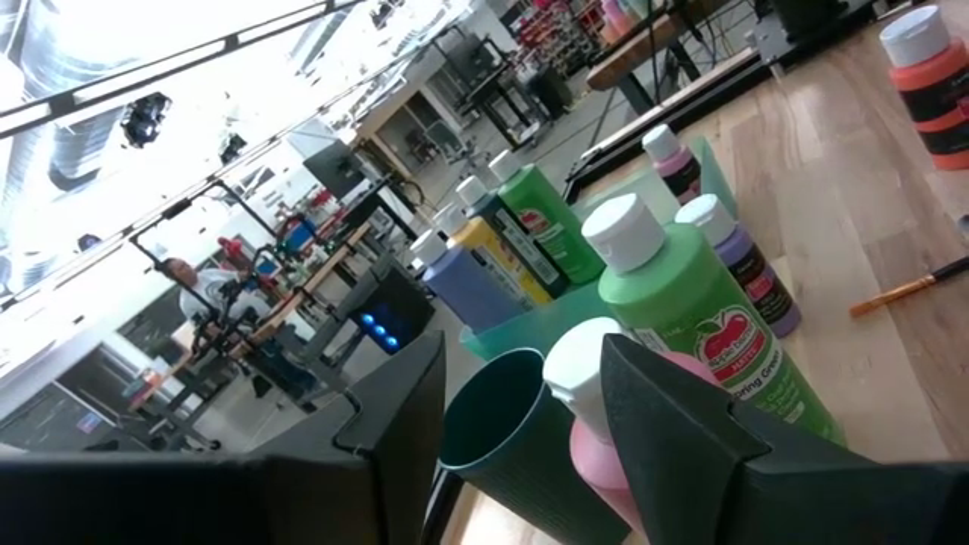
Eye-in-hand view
Which way the yellow-orange bottle near (470, 233) moves to reach the red bottle near (927, 53), left or right in the image: right.
Left/right direction to push the red bottle near (927, 53) to the pink bottle near (570, 371): left.
Decreasing the gripper's distance from the dark cup requires a lateral move to the right.
